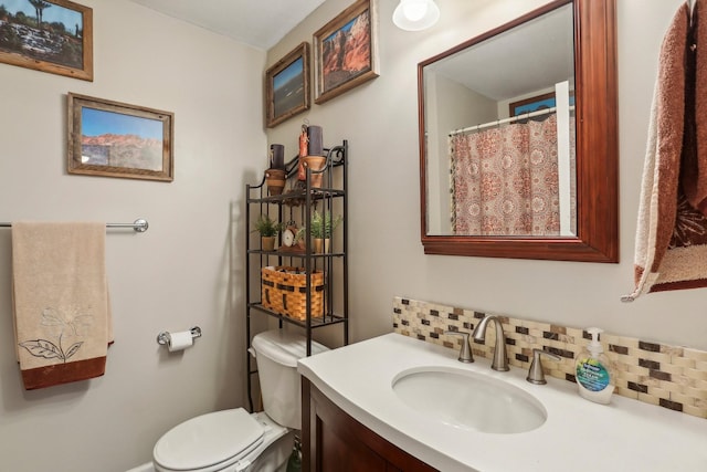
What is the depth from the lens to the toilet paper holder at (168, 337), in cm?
170.0
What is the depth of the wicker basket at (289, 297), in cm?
148.8
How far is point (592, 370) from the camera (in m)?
0.769
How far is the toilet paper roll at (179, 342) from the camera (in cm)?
170.2
